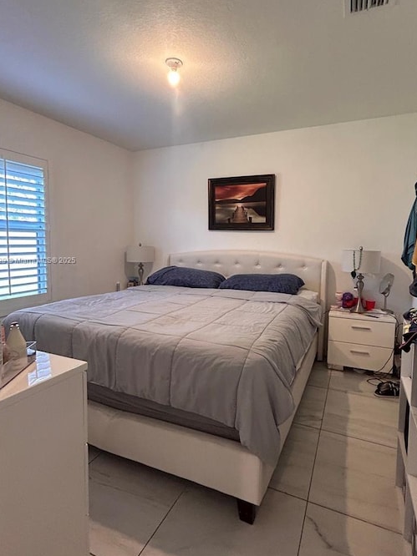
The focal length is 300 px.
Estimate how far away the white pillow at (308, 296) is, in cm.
301.1
